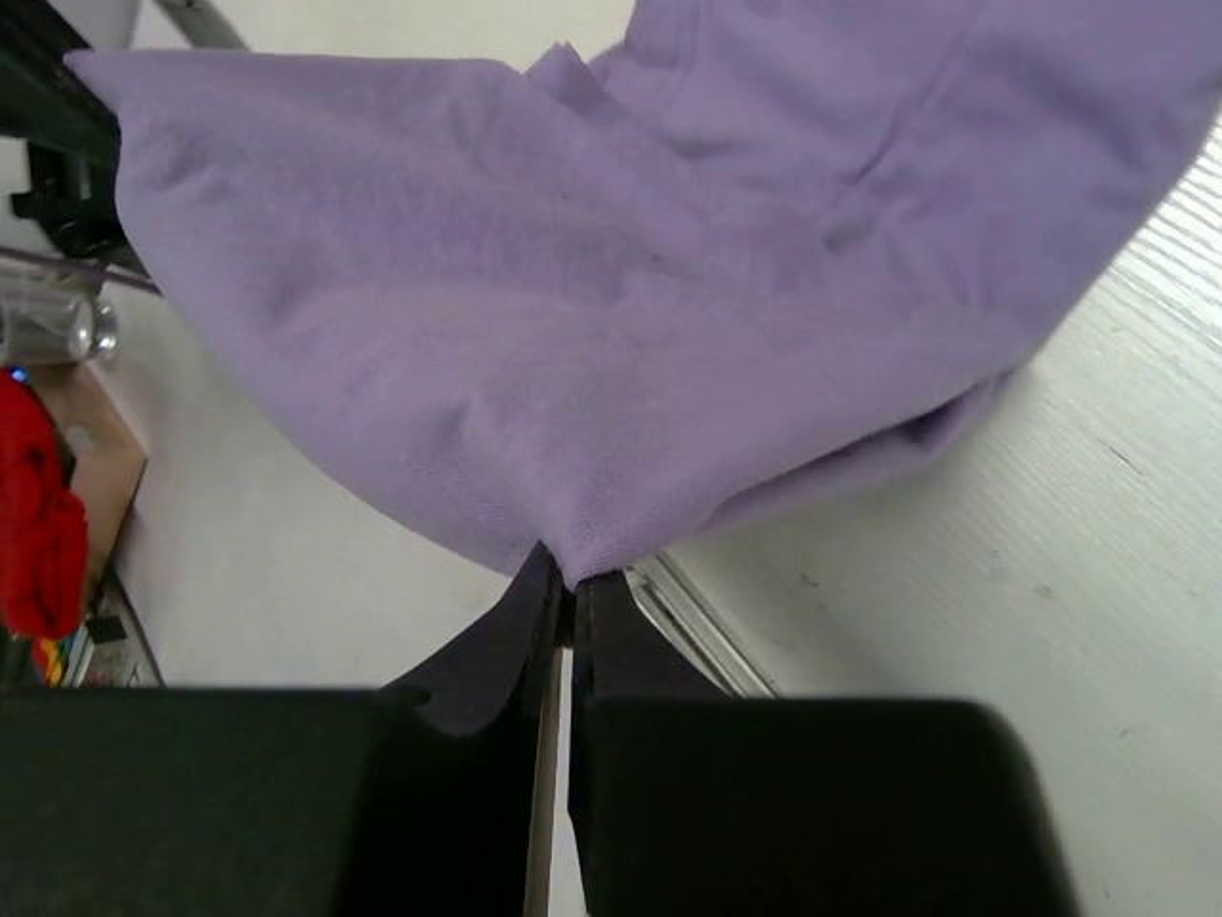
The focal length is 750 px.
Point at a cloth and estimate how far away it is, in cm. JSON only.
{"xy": [631, 268], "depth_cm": 27.4}
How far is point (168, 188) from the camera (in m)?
0.196
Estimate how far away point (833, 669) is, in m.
0.304
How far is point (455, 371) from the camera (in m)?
0.163
